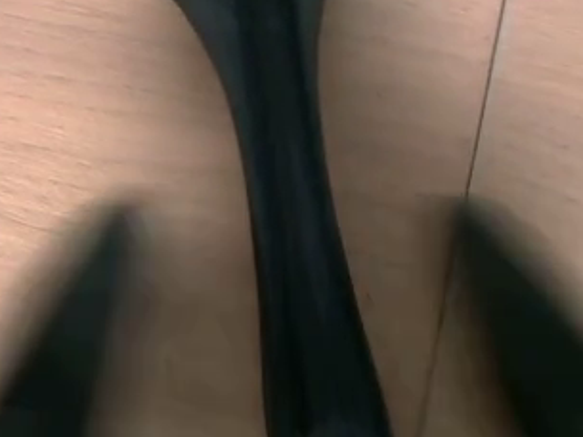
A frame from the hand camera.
The handle at <285, 218> and the surface at <21, 247> sit about 6cm from each other.
The camera sees the handle at <285, 218> at a depth of 12cm.
The depth of the surface at <54, 134> is 14cm.
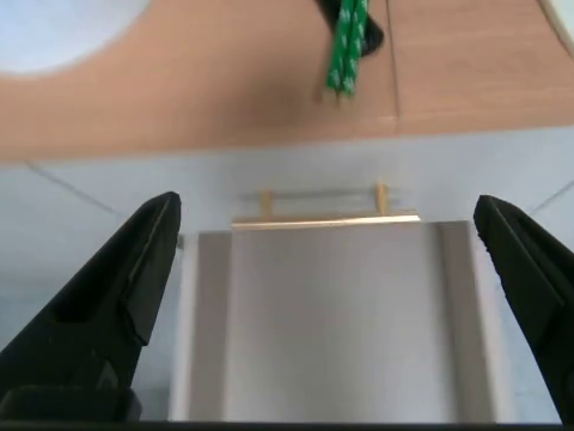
The surface at <50, 122> and the drawer at <328, 323> sit about 44cm from each other.
The camera sees the drawer at <328, 323> at a depth of 56cm.
The depth of the holder at <29, 29> is 20cm.
